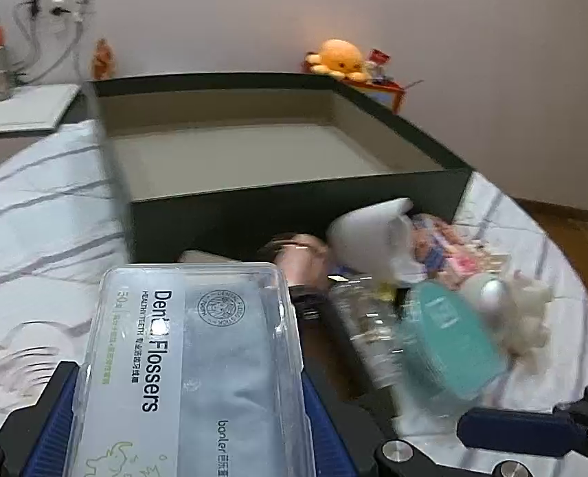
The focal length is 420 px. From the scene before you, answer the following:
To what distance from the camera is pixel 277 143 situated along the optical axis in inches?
16.72

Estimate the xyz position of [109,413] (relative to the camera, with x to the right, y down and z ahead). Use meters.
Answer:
(-0.042, 0.042, 0.087)

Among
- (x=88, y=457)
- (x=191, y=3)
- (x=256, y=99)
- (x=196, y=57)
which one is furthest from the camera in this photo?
(x=196, y=57)

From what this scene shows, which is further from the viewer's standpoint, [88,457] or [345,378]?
[345,378]

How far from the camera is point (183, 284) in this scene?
12.1 centimetres

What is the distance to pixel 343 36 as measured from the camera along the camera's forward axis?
4.754 ft

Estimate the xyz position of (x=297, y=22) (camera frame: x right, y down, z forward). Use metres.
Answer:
(0.052, -0.765, 1.381)

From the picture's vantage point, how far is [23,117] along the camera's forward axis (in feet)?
3.40

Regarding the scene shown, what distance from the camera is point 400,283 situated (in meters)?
0.25

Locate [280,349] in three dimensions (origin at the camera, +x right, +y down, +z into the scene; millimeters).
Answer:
(-3, 30, 114)

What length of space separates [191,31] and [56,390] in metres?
1.46

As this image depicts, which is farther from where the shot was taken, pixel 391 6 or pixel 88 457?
pixel 391 6

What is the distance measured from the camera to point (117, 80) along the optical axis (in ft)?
1.22

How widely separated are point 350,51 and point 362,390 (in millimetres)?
1320

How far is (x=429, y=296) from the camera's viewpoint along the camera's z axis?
22.5 centimetres

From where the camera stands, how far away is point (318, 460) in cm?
9.1

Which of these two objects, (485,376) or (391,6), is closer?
(485,376)

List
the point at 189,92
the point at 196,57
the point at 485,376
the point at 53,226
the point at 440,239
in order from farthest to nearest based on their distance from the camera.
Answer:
1. the point at 196,57
2. the point at 189,92
3. the point at 440,239
4. the point at 53,226
5. the point at 485,376

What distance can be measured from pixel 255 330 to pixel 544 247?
0.38 meters

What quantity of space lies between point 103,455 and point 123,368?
0.080ft

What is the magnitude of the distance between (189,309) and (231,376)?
0.02 metres

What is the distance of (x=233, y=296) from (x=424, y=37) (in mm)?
1710

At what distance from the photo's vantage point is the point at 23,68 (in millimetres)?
1178
